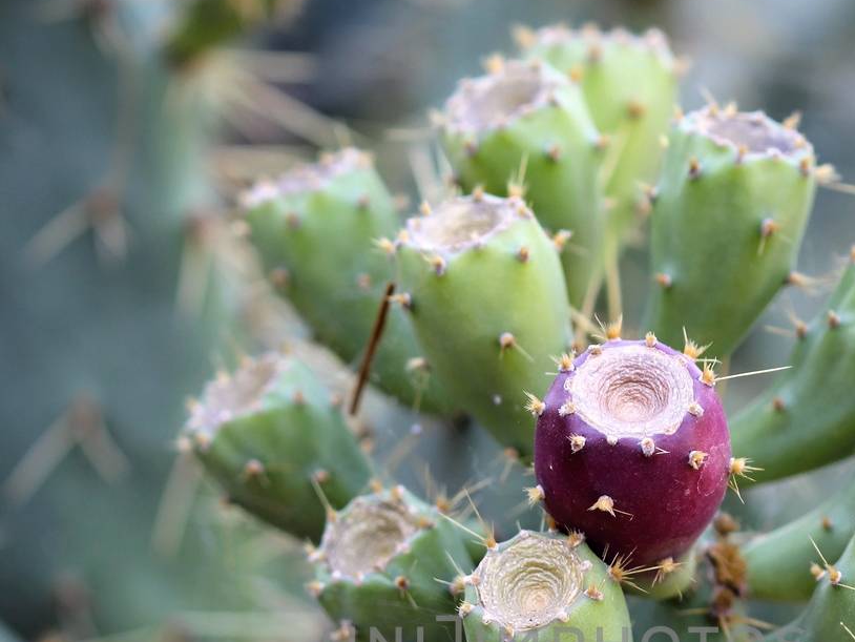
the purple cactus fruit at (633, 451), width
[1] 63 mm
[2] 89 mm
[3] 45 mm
[3]
